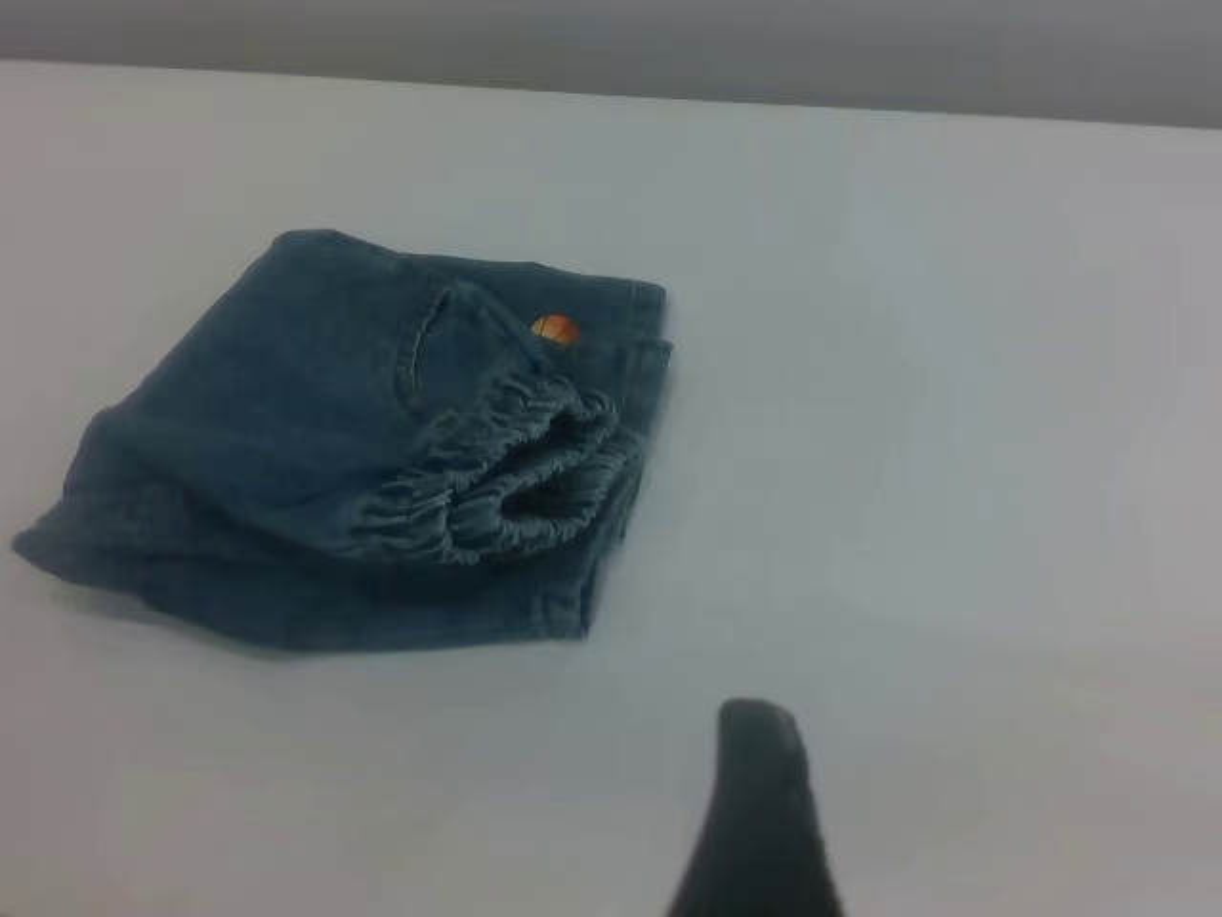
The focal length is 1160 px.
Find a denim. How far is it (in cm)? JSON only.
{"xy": [363, 463], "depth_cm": 51.5}
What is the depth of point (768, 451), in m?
0.574
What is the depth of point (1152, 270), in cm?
63.4
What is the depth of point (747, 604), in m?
0.516
